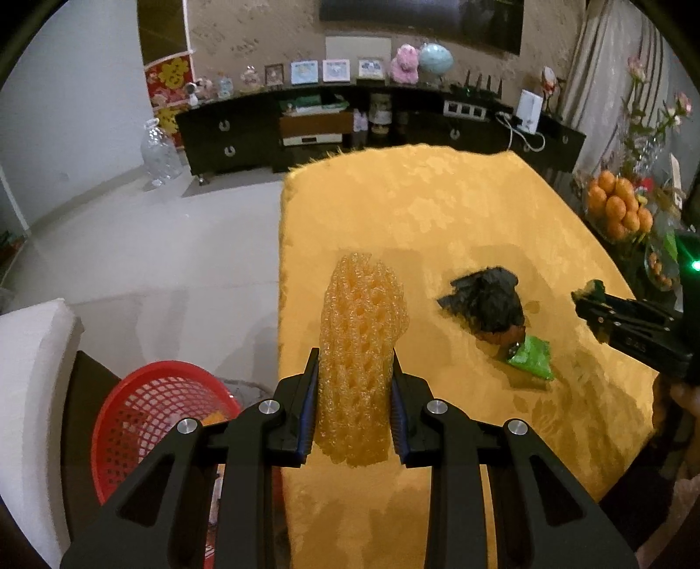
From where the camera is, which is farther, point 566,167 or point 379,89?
point 566,167

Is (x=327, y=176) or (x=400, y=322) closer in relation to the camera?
(x=400, y=322)

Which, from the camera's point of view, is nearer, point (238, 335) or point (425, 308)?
point (425, 308)

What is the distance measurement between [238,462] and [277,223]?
1.026m

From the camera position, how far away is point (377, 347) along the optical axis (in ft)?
0.318

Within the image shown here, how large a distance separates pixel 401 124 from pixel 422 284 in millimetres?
1199

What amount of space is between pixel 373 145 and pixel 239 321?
46.96 inches

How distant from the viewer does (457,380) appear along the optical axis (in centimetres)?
22.3

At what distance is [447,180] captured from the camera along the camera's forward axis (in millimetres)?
450

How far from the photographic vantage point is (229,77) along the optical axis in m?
0.913

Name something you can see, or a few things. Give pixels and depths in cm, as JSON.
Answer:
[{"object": "counter", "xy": [438, 210], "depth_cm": 38.5}]

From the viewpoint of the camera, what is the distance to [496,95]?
103.7 cm

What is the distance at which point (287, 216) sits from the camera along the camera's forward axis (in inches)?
14.71

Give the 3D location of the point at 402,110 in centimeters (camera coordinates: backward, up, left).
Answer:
(-111.0, 89.2, -25.9)

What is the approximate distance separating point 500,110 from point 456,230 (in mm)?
1255

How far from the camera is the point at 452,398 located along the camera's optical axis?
0.213 meters

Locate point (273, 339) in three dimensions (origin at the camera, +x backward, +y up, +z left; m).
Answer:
(-0.689, -0.130, 0.203)

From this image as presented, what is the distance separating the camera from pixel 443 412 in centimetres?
7.4
